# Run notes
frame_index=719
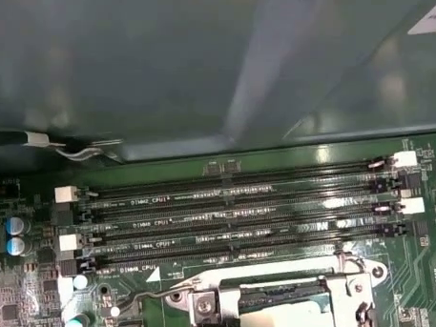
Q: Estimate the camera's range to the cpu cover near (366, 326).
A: The cpu cover near (366, 326) appears at a camera distance of 0.165 metres.
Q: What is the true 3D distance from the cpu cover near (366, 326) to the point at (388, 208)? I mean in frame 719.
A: The estimated distance from the point at (388, 208) to the cpu cover near (366, 326) is 0.054 metres.
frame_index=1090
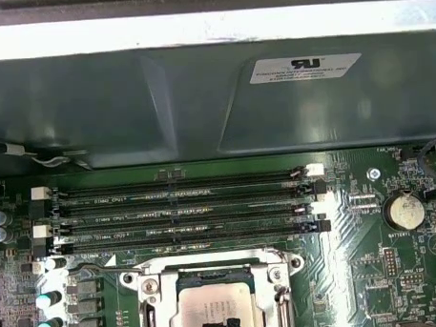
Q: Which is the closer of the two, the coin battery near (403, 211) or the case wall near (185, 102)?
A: Between the coin battery near (403, 211) and the case wall near (185, 102), the one that comes first in depth is the case wall.
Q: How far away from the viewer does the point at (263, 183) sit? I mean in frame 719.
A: The depth of the point at (263, 183) is 0.177 metres.
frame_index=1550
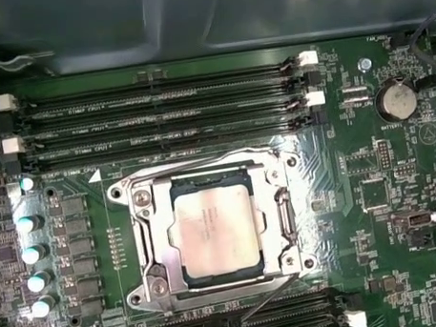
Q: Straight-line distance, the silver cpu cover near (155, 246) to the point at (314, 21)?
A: The segment joining the silver cpu cover near (155, 246) and the point at (314, 21) has a length of 0.136 metres.
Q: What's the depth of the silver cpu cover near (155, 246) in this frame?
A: In this image, the depth of the silver cpu cover near (155, 246) is roughly 0.187 metres.
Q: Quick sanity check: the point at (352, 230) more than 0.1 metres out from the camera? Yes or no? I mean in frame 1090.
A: yes
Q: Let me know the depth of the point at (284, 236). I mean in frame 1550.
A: The range from the camera to the point at (284, 236) is 0.198 metres.
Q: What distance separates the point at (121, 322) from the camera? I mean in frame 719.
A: The point at (121, 322) has a depth from the camera of 0.161 metres.
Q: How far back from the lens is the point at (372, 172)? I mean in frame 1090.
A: The depth of the point at (372, 172) is 0.225 metres.
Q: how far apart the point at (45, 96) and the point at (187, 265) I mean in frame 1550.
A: Straight-line distance, the point at (45, 96) to the point at (187, 265): 0.110 metres.
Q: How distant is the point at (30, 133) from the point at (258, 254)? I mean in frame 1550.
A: Measured in 3D, the distance from the point at (258, 254) to the point at (30, 133) is 0.127 metres.
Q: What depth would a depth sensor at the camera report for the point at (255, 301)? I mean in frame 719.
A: As far as I can tell, the point at (255, 301) is 0.165 metres from the camera.
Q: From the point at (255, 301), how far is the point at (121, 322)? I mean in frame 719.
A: The actual distance between the point at (255, 301) and the point at (121, 322) is close to 0.060 metres.
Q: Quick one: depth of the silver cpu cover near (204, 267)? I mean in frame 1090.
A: The camera depth at the silver cpu cover near (204, 267) is 0.205 metres.
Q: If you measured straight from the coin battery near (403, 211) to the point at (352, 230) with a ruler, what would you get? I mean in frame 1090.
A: Measured point to point, the coin battery near (403, 211) and the point at (352, 230) are 0.030 metres apart.
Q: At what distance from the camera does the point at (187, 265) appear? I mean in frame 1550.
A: The photo places the point at (187, 265) at a depth of 0.187 metres.
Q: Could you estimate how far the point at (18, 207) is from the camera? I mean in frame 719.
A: The point at (18, 207) lies at roughly 0.169 metres from the camera.
